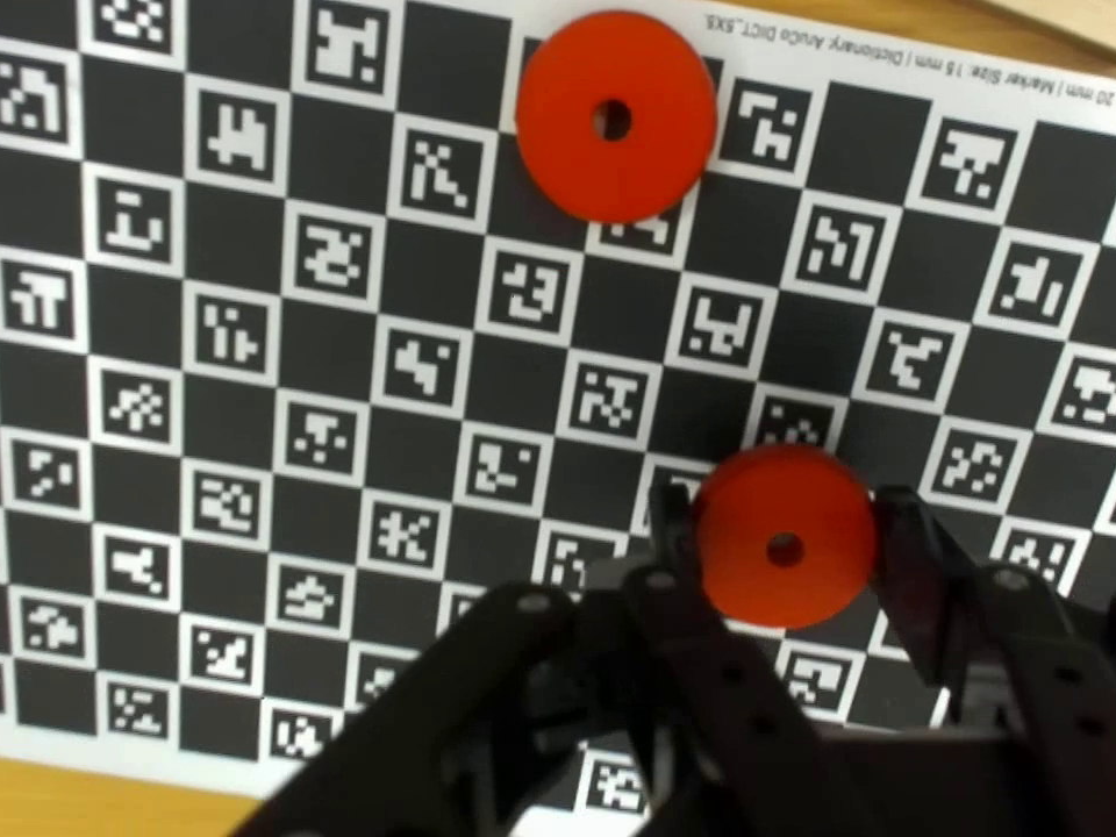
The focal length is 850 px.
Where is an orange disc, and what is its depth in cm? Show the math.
Position in the image: (613, 83)
Edges: (516, 117), (715, 117)
Size in pixels = 715 - 516 = 199 px
True size ≈ 3.6 cm
Distance = focal length · true size / size in pixels = 850 · 3.6 / 199 = 15.4 cm
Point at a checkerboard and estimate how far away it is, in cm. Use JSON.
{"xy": [303, 393], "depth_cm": 18.4}
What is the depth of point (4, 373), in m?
0.184
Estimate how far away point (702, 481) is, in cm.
17.0
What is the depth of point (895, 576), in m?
0.156
